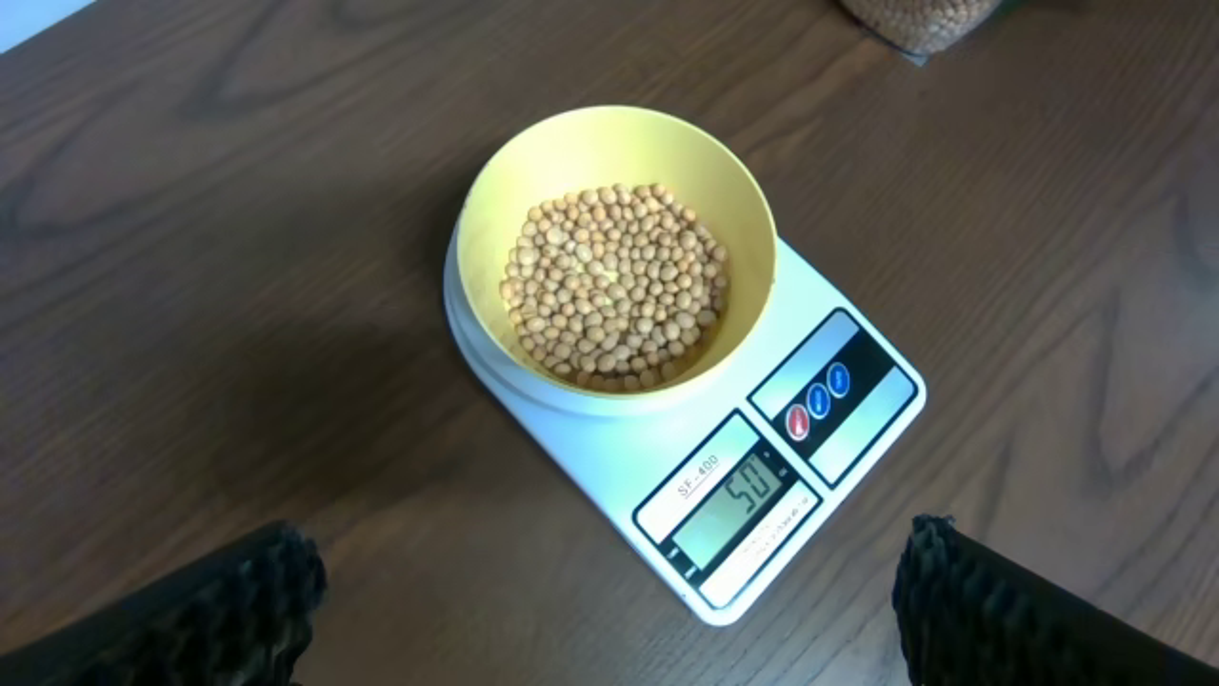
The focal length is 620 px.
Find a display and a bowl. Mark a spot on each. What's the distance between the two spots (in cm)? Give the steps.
Display: at (751, 486), depth ~ 27.1 cm
Bowl: at (599, 145), depth ~ 26.8 cm
Gap in the image plane ~ 16.3 cm
Depth gap = 27.1 - 26.8 = 0.3 cm
Distance = sqrt(gap in the image plane**2 + depth gap**2) = sqrt(16.3**2 + 0.3**2) = 16.3 cm
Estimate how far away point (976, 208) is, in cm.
34.7
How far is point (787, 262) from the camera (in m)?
0.304
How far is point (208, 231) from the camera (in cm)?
31.5
